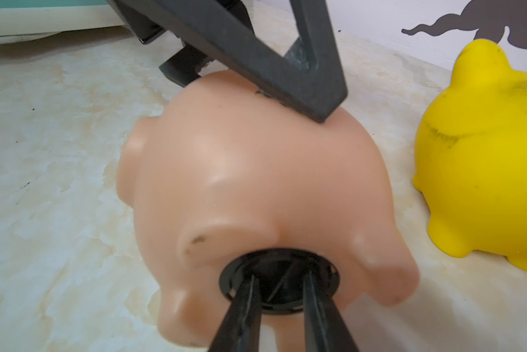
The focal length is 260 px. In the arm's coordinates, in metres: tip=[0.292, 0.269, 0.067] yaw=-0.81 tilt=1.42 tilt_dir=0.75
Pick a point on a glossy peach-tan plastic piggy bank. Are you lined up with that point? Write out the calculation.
Glossy peach-tan plastic piggy bank: at (254, 178)
Where the gripper would land if lowered straight down: (283, 292)
Gap right in the image ≈ -0.013 m
Gap up in the image ≈ 0.010 m
Image right, in the arm's axes = (cos(yaw), sin(yaw)) = (cos(-0.81), sin(-0.81)) = (0.689, -0.724)
Image up, in the arm's axes = (-sin(yaw), cos(yaw)) = (0.724, 0.689)
Move = gap right · image right + gap up · image up = -0.013 · (0.689, -0.724) + 0.010 · (0.724, 0.689) = (-0.002, 0.016) m
Target = tip + move = (0.292, 0.269) + (-0.002, 0.016) = (0.290, 0.285) m
Length of the move = √((-0.002)² + 0.016²) = 0.016 m
Lined up (within 0.02 m)? 0.016 < 0.02, so yes
